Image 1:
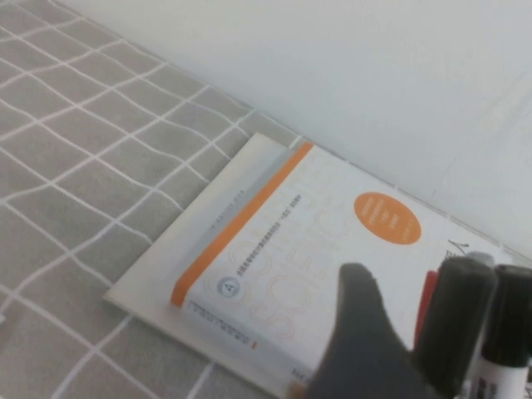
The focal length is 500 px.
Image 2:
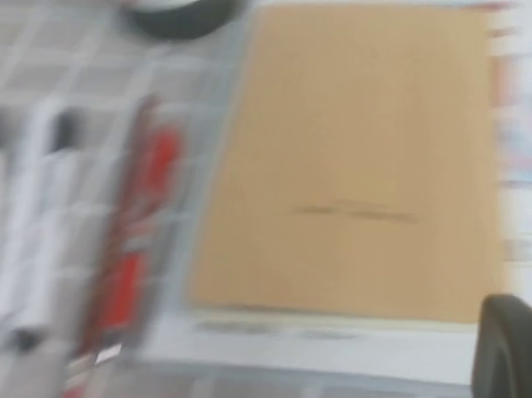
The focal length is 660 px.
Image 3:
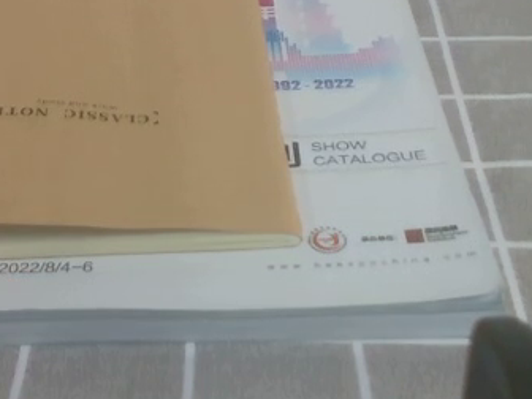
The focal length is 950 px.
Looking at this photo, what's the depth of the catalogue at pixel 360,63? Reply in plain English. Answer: Relative to the camera, the catalogue at pixel 360,63 sits at a depth of 36.9 cm.
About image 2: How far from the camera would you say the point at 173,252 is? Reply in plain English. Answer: Along the camera's viewing axis, the point at 173,252 is 33.6 cm out.
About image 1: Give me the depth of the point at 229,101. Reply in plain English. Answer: The camera sees the point at 229,101 at a depth of 45.9 cm.
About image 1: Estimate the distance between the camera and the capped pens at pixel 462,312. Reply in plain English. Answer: The camera is separated from the capped pens at pixel 462,312 by 13.8 cm.
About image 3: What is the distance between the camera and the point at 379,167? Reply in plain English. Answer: The point at 379,167 is at a depth of 32.3 cm.
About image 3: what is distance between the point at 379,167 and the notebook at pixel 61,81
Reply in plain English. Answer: The distance separating the point at 379,167 and the notebook at pixel 61,81 is roughly 11.3 cm.
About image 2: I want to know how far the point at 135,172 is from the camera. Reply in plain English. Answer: Seen from the camera, the point at 135,172 lies at a depth of 37.3 cm.
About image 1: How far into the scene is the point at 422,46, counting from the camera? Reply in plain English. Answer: The point at 422,46 lies at roughly 38.0 cm from the camera.
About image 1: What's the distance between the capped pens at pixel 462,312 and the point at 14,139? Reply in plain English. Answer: The estimated distance from the point at 14,139 to the capped pens at pixel 462,312 is 30.1 cm.
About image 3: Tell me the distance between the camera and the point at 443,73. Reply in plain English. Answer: Measured from the camera, the point at 443,73 is 38.8 cm away.
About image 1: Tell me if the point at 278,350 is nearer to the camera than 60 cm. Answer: yes
